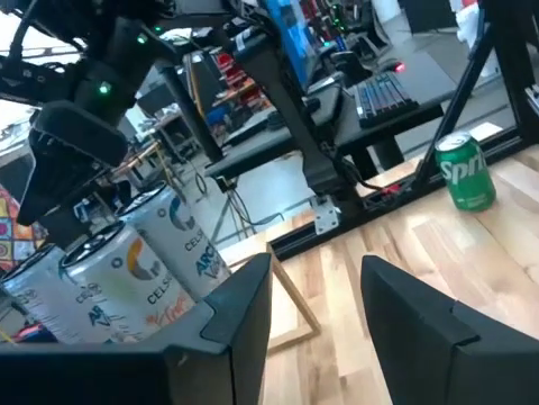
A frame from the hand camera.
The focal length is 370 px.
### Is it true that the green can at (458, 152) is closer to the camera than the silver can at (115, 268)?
No

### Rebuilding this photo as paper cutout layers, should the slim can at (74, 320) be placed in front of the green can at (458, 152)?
Yes

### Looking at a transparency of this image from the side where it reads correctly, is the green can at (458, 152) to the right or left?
Right

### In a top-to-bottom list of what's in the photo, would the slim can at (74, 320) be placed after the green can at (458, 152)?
Yes

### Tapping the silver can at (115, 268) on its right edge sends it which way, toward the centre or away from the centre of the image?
Away from the centre

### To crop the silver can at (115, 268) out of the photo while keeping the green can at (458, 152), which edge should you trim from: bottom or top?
Bottom

